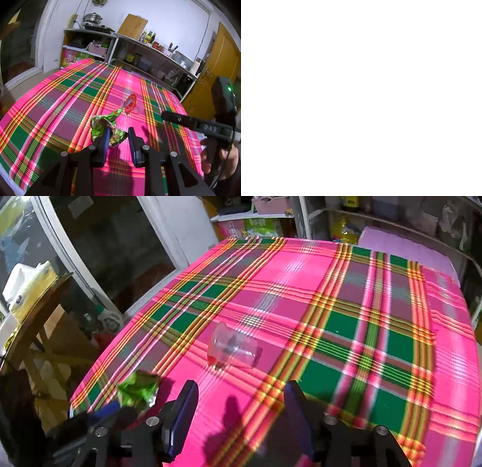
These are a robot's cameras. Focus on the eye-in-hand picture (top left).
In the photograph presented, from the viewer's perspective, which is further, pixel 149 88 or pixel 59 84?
pixel 149 88

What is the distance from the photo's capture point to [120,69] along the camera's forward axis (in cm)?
46.3

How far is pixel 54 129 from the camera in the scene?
4.98 inches

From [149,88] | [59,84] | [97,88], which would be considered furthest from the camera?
[149,88]

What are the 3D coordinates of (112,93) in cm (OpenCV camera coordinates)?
(-2.2, -3.6, 27.0)

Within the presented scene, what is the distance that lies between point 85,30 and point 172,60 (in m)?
1.02

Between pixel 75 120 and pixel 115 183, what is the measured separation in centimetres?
12.9

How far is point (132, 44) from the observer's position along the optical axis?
1.02 meters

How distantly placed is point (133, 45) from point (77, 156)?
1.29m

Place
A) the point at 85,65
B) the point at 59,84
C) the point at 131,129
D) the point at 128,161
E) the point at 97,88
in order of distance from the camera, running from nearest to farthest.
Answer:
the point at 131,129 → the point at 128,161 → the point at 59,84 → the point at 97,88 → the point at 85,65

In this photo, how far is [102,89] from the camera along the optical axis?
267 mm

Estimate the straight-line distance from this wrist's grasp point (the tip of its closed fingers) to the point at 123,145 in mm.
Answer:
47

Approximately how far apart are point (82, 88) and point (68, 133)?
13.9cm

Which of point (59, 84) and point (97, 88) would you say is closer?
point (59, 84)

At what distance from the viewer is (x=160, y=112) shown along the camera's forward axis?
291mm

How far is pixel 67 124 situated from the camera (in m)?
0.14

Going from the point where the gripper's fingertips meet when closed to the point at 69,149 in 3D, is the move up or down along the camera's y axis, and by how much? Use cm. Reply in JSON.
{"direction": "down", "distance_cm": 3.2}

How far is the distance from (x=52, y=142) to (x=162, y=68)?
1.49m

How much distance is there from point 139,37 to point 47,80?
1.28 meters

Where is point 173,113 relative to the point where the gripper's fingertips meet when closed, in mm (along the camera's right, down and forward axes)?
(95, -21, 11)

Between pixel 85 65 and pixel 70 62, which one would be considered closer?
pixel 85 65

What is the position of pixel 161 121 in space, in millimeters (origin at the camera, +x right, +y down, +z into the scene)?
(125, 47, 255)

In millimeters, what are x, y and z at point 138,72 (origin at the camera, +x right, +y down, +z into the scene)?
(267, -463, 1237)

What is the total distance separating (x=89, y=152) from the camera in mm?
71

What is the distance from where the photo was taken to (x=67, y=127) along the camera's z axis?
0.14 metres

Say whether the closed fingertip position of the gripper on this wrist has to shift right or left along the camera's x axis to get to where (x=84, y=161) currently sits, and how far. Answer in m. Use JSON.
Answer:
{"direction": "left", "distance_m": 0.027}

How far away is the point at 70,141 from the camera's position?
12.5 cm
